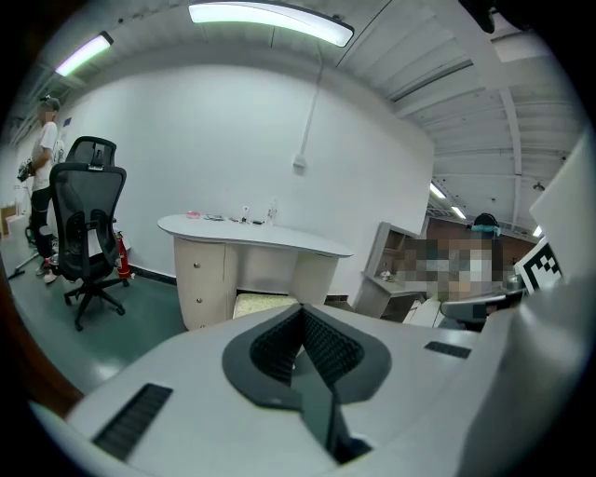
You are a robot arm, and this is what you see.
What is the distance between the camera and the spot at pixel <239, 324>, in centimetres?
Around 7.7 centimetres
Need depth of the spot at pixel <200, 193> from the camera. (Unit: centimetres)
Around 93.8 centimetres
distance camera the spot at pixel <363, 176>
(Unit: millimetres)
Around 1275 millimetres
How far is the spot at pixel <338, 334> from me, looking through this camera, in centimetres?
Around 6.9 centimetres
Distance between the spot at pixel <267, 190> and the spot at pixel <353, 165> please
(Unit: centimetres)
Around 84.9 centimetres
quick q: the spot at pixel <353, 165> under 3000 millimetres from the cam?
Yes
